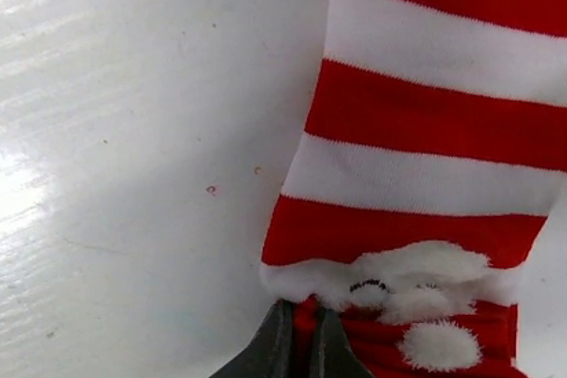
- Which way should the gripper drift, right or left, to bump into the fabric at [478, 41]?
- right
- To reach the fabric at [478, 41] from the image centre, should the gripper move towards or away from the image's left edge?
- away from
